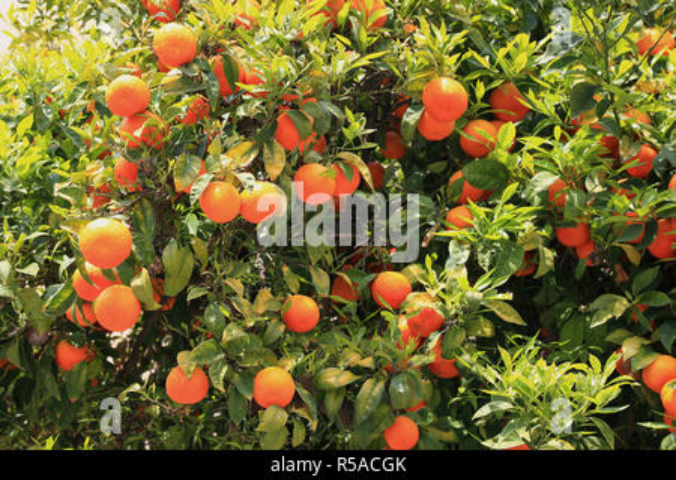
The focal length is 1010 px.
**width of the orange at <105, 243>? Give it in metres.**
0.07

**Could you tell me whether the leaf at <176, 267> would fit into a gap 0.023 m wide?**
nope

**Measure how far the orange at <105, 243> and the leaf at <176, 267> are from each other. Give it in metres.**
0.15

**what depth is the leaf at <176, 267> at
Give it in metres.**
1.50

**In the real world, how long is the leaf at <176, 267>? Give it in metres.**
0.09

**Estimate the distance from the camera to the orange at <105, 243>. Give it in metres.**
1.38

